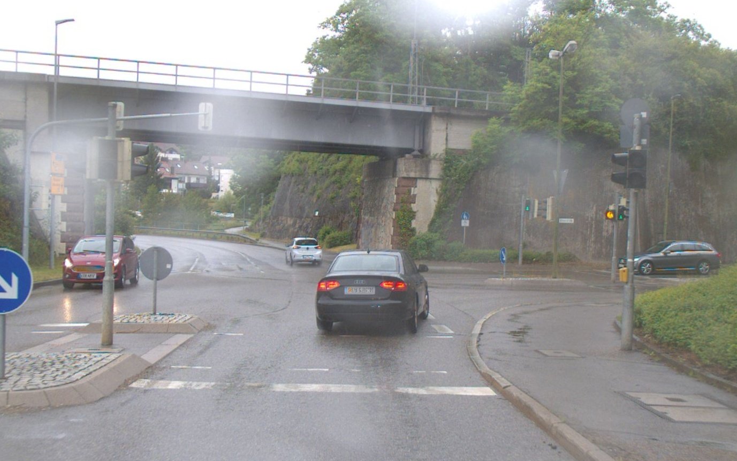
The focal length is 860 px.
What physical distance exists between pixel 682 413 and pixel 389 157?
47264mm

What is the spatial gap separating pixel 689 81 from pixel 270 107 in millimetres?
21758

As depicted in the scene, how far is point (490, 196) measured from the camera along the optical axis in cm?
4665

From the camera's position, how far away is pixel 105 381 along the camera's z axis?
27.7 feet

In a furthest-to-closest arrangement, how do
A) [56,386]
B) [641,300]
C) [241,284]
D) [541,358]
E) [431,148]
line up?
1. [431,148]
2. [241,284]
3. [641,300]
4. [541,358]
5. [56,386]

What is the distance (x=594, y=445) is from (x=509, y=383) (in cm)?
298

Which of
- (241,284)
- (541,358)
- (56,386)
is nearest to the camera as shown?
(56,386)

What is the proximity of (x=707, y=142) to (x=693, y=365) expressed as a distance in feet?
122

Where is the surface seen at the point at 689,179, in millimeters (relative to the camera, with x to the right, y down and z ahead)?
(16186, -2472, 43814)

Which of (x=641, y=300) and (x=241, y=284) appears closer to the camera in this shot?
(x=641, y=300)

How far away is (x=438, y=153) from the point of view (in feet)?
158

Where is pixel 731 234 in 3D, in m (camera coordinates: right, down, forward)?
(18.59, 0.19, 44.39)

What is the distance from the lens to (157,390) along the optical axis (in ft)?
28.1

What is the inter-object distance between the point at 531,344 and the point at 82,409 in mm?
7545

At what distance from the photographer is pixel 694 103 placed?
144 ft

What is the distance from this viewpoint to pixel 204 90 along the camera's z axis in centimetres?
4490

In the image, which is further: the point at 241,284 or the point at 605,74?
the point at 605,74

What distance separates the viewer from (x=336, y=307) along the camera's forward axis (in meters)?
14.2

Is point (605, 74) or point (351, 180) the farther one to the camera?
point (351, 180)

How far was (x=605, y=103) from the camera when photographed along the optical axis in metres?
43.2

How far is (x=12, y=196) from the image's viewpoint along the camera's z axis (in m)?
34.1

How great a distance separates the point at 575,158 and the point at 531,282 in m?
14.9

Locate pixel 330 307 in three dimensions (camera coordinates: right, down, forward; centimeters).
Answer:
(-63, 119, 1411)
